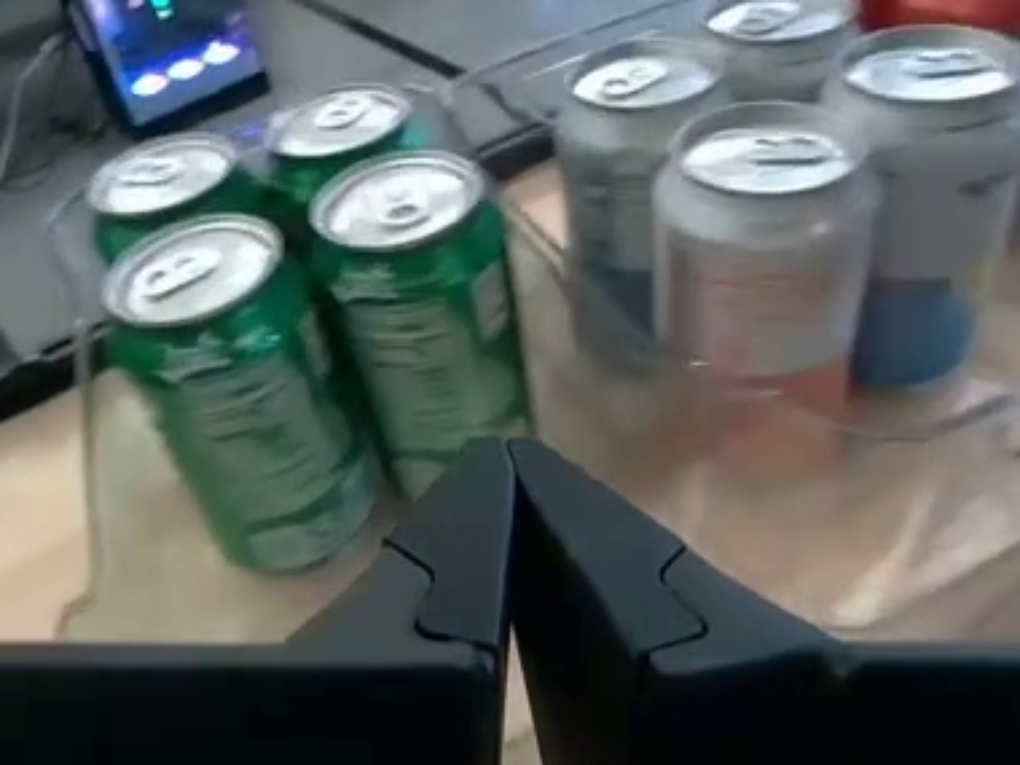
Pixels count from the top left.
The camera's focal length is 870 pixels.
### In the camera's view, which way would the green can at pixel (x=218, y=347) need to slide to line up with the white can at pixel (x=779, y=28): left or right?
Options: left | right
right

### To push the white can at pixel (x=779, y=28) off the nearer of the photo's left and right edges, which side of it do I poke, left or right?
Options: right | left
left

